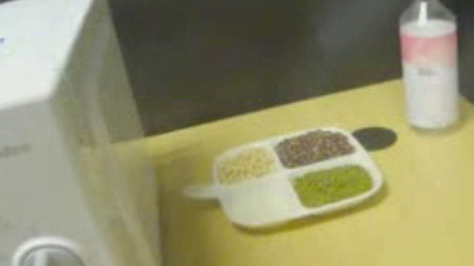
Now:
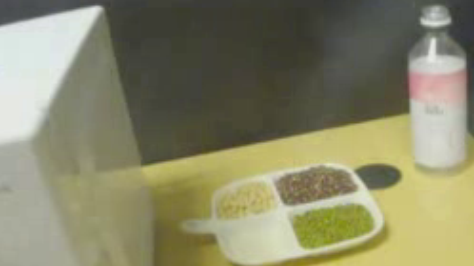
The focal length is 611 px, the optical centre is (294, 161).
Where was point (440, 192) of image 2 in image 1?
[436, 152]
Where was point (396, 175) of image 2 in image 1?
[392, 137]
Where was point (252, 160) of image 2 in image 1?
[251, 127]
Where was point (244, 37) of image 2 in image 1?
[239, 9]
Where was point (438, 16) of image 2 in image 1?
out of view
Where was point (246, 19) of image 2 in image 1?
out of view
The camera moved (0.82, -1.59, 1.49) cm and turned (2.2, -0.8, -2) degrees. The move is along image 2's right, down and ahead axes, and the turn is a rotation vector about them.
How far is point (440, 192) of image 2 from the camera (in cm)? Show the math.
In image 1: (436, 152)
Lens distortion: too large to triangulate
Depth ≈ 59.5 cm
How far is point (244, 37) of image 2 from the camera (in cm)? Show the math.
In image 1: (239, 9)
Lens distortion: too large to triangulate
Depth ≈ 66.9 cm
